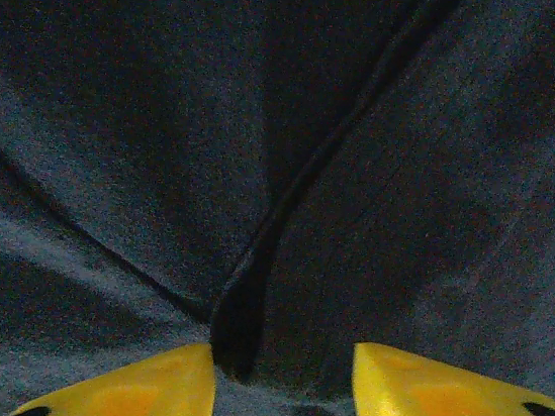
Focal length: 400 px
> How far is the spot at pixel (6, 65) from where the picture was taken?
The distance between the lens and the spot at pixel (6, 65) is 6.9 centimetres.
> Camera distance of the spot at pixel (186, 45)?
Looking through the camera, the spot at pixel (186, 45) is about 7.2 centimetres away.
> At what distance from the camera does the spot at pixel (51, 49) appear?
Along the camera's viewing axis, the spot at pixel (51, 49) is 6.9 centimetres out.
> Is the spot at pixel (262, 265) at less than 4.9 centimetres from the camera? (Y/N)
N
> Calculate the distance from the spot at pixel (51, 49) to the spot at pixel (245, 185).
The actual distance between the spot at pixel (51, 49) and the spot at pixel (245, 185) is close to 4.3 centimetres.
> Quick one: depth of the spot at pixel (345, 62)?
Along the camera's viewing axis, the spot at pixel (345, 62) is 7.8 centimetres out.
